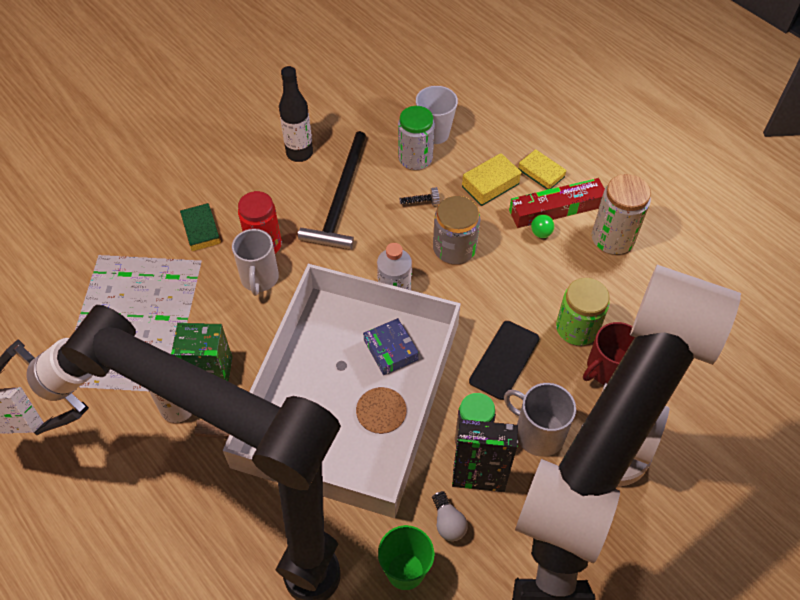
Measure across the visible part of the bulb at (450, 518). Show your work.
True size ≈ 7.1 cm
Endpoints: (447, 498), (454, 540)
Size in pixels = sqrt((454 - 447)^2 + (540 - 498)^2) = 43 px
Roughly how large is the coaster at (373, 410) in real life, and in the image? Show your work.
True size ≈ 9.0 cm
Endpoints: (356, 410), (406, 410)
Size in pixels = 406 - 356 = 50 px
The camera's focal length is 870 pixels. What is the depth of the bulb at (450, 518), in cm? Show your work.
Distance from the camera = focal length * true size / size in pixels = 870 * 7.1 / 43 = 143.7 cm
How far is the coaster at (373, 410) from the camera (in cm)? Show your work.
Distance from the camera = focal length * true size / size in pixels = 870 * 9.0 / 50 = 156.6 cm
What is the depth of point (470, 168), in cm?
188.8
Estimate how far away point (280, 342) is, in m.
1.591
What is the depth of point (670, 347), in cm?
108.7
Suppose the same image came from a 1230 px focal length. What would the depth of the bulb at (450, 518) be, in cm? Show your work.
Distance from the camera = focal length * true size / size in pixels = 1230 * 7.1 / 43 = 203.1 cm
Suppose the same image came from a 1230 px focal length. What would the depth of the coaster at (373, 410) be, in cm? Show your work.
Distance from the camera = focal length * true size / size in pixels = 1230 * 9.0 / 50 = 221.4 cm
